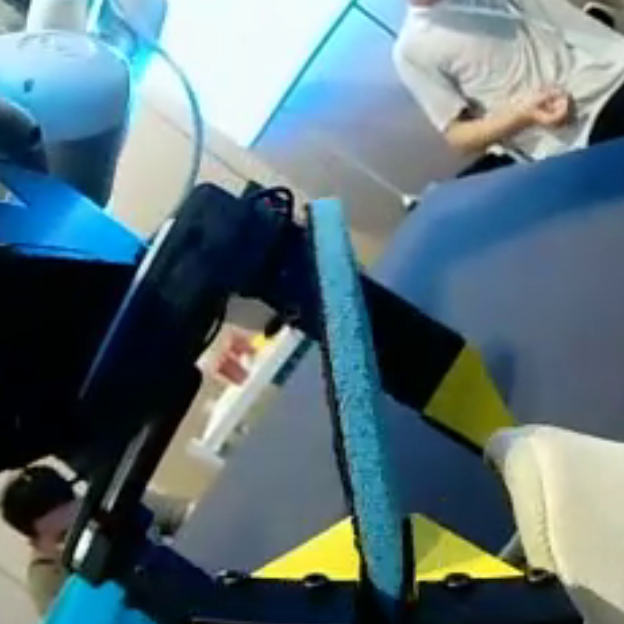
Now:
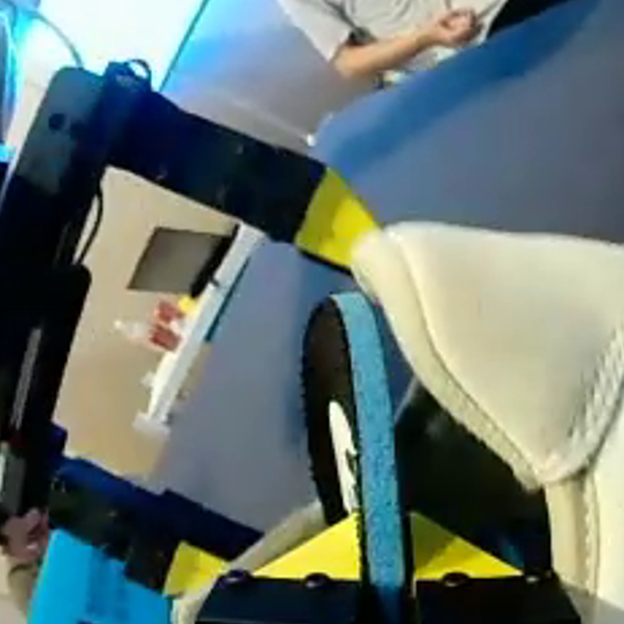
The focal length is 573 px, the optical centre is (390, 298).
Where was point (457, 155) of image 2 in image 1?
[555, 267]
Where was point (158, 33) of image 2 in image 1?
[270, 73]
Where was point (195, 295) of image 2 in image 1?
[270, 335]
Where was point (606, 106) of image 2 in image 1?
out of view
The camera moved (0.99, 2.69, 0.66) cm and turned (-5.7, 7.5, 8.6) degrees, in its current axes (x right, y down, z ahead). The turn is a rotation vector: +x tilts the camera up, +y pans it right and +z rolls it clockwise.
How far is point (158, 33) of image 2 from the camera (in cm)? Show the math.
Same point in image 1: (270, 73)
Lens distortion: too large to triangulate
Depth: about 166.2 cm
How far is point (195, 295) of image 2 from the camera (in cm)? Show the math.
Same point in image 1: (270, 335)
Lens distortion: too large to triangulate
Depth: about 184.2 cm
